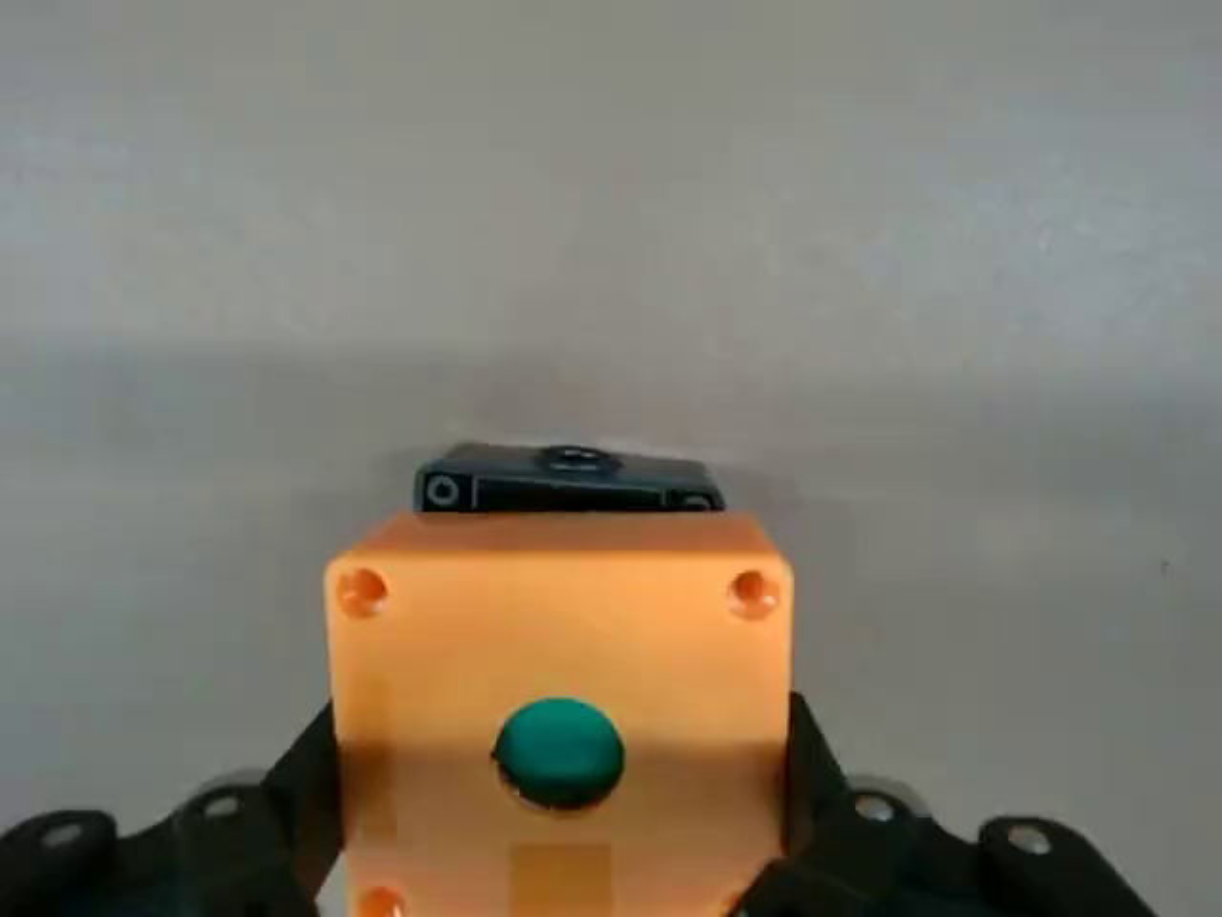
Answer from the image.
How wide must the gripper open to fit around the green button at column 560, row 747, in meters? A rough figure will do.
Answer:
Approximately 0.02 m.
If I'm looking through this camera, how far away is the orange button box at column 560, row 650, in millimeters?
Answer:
Approximately 122 mm.
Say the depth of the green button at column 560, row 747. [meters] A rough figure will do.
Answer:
Approximately 0.13 m.
